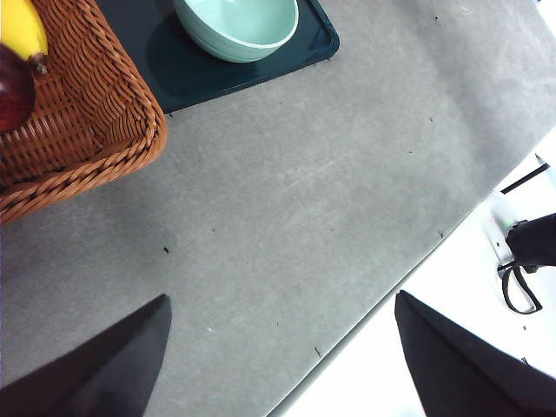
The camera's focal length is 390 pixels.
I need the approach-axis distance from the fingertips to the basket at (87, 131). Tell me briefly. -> Still 201 mm.
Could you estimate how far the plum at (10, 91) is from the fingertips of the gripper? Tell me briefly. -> 229 mm from the fingertips.
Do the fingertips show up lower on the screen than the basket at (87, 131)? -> Yes.
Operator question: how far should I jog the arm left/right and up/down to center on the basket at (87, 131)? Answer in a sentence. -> You'd go 153 mm left and 20 mm up.
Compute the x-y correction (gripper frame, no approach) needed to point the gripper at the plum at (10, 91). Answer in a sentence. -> You'd move 168 mm left and 54 mm up.
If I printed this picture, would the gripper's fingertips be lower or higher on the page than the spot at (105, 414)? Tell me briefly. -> The gripper's fingertips are higher in the picture.
